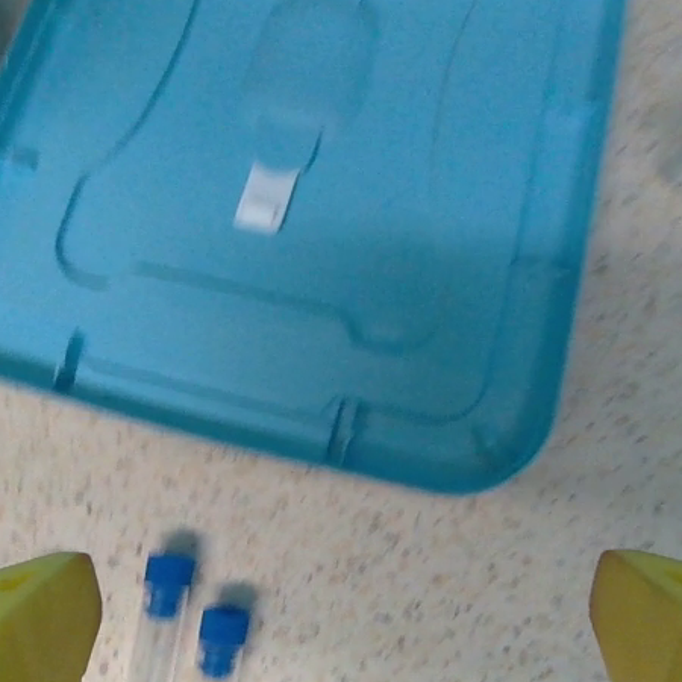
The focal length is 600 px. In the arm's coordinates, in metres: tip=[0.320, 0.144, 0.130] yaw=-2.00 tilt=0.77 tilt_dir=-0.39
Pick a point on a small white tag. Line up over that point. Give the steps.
Small white tag: at (261, 197)
Spot straight below the gripper: (356, 564)
Gap right in the picture ≈ -0.035 m
Gap up in the picture ≈ 0.139 m
Picture right, in the arm's axes = (cos(yaw), sin(yaw)) = (cos(-2.00), sin(-2.00)) = (-0.416, -0.909)
Picture up, in the arm's axes = (-sin(yaw), cos(yaw)) = (0.909, -0.416)
Move = gap right · picture right + gap up · picture up = -0.035 · (-0.416, -0.909) + 0.139 · (0.909, -0.416) = (0.141, -0.026) m
Target = tip + move = (0.320, 0.144) + (0.141, -0.026) = (0.461, 0.118) m
Distance to move = √(0.141² + (-0.026)²) = 0.143 m
Already lined up (within 0.02 m)? 0.143 ≥ 0.02, so no
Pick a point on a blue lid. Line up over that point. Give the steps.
Blue lid: at (303, 220)
Spot straight below the gripper: (356, 564)
Gap right in the picture ≈ -0.018 m
Gap up in the picture ≈ 0.129 m
Picture right, in the arm's axes = (cos(yaw), sin(yaw)) = (cos(-2.00), sin(-2.00)) = (-0.416, -0.909)
Picture up, in the arm's axes = (-sin(yaw), cos(yaw)) = (0.909, -0.416)
Move = gap right · picture right + gap up · picture up = -0.018 · (-0.416, -0.909) + 0.129 · (0.909, -0.416) = (0.125, -0.037) m
Target = tip + move = (0.320, 0.144) + (0.125, -0.037) = (0.445, 0.107) m
Distance to move = √(0.125² + (-0.037)²) = 0.130 m
Already lined up (within 0.02 m)? 0.130 ≥ 0.02, so no
